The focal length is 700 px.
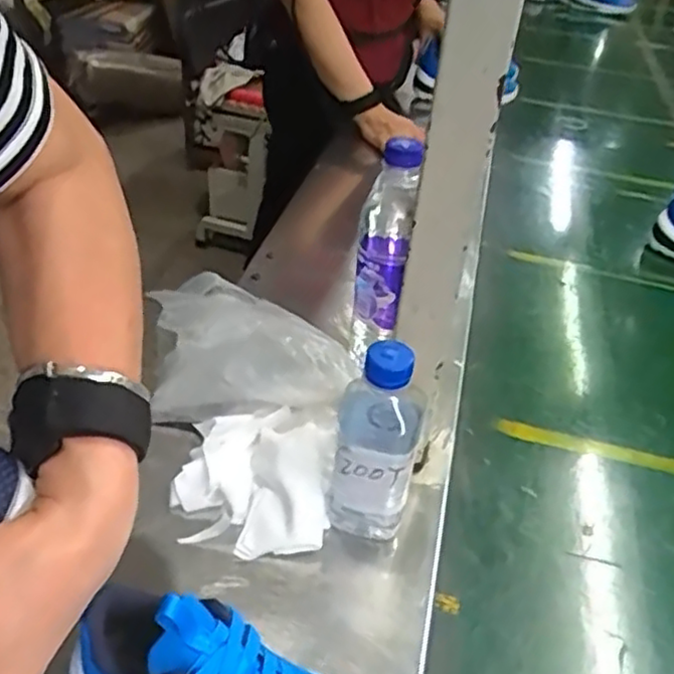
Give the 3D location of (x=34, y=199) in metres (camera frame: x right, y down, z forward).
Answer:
(-0.137, -0.062, 0.319)

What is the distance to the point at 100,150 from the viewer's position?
1.171 ft

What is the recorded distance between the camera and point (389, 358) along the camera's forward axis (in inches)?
17.65

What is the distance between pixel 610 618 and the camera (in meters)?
0.515

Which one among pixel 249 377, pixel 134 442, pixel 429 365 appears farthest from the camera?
pixel 249 377

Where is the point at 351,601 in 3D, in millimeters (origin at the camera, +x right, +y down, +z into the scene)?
(10, 184, 491)

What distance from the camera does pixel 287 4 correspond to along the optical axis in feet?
3.498

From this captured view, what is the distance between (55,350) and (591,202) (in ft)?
3.030

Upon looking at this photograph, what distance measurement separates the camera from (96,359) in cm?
30.6

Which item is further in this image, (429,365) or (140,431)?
(429,365)

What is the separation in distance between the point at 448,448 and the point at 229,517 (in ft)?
0.656

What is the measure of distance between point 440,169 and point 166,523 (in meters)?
0.325

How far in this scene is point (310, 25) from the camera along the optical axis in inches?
44.19

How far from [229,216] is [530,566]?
155.2 centimetres

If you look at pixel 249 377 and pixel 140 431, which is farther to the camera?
pixel 249 377

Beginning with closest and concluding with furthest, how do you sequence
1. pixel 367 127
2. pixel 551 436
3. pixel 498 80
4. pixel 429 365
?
pixel 498 80
pixel 429 365
pixel 551 436
pixel 367 127

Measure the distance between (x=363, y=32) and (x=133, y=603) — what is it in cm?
98.2

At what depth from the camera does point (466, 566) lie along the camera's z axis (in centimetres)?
54.4

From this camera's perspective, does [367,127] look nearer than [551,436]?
No

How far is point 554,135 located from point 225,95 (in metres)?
0.890

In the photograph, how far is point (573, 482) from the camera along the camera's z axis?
620 mm

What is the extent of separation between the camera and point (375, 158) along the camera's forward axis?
1113 millimetres

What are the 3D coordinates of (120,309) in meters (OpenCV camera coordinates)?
(-0.098, -0.013, 0.319)
